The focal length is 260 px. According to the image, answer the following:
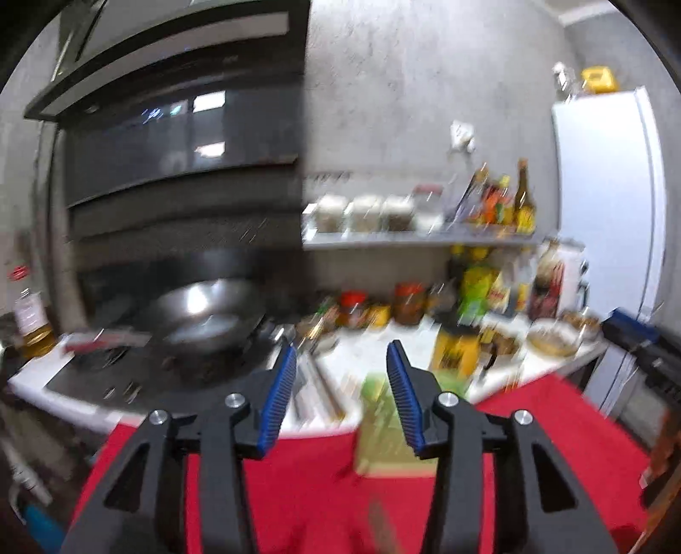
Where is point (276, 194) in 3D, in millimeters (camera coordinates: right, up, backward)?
(-172, 248, -663)

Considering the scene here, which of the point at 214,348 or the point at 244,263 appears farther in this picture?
the point at 244,263

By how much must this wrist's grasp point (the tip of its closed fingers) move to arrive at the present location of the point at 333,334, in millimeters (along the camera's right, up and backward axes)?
(-16, -91, -566)

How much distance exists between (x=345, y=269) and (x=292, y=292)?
6.83 inches

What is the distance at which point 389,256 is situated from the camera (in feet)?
2.58

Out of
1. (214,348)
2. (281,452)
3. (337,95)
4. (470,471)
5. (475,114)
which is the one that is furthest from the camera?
(475,114)

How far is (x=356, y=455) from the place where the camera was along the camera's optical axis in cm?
34.5

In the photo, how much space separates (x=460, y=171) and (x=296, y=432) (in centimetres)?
85.6

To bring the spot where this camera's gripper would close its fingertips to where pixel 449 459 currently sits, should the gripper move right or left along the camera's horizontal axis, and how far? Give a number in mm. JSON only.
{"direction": "right", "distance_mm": 28}

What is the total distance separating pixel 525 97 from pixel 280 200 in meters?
1.09

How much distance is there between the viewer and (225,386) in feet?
1.64

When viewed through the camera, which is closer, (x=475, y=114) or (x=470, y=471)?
(x=470, y=471)

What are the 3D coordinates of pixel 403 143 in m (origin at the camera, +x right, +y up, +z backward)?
(0.192, 0.434, -0.692)

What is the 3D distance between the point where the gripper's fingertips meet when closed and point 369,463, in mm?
292

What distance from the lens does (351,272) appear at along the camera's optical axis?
2.585 ft

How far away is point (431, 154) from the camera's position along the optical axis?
0.71 m

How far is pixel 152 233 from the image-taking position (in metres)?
0.65

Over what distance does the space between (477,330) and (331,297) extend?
412 mm

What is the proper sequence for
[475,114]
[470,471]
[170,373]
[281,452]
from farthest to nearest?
[475,114] > [170,373] > [281,452] > [470,471]

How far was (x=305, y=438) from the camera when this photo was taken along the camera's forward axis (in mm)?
388

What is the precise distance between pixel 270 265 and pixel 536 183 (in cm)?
106.4

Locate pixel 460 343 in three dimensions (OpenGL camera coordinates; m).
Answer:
(0.229, -0.107, -0.454)

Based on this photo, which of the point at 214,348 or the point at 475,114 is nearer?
the point at 214,348

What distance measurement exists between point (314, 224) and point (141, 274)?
59.6cm

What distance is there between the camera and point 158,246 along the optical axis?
668 millimetres

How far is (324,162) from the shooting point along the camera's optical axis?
682 millimetres

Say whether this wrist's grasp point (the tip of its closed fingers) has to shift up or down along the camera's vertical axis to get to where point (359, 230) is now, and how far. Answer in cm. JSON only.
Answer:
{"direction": "up", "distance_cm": 18.1}
